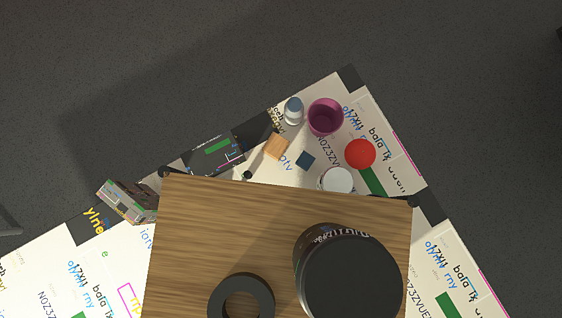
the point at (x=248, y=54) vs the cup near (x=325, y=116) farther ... the point at (x=248, y=54)
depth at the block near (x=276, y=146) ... 0.83 metres
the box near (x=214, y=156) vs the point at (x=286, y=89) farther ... the point at (x=286, y=89)
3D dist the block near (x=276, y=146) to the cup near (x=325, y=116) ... 0.14 metres
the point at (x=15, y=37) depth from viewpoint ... 1.63 metres
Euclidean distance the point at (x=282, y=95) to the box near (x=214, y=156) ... 0.85 metres
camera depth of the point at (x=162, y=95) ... 1.59 metres
